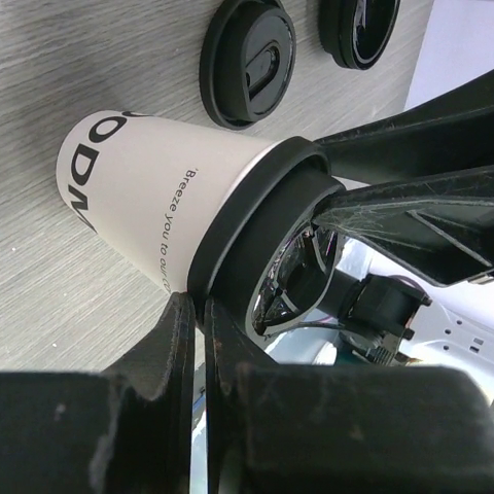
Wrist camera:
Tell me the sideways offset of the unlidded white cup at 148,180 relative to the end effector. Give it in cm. 1.8 cm left to line up with the unlidded white cup at 148,180.
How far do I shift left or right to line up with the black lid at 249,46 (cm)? Maybe 3.2 cm right.
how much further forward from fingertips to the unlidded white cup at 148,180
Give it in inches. 1.5 in ahead.
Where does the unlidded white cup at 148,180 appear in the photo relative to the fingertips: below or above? The unlidded white cup at 148,180 appears above the fingertips in the photo.
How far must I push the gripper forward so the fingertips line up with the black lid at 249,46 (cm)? 17.1 cm forward.
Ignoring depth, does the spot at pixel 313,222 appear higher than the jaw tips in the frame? Yes.
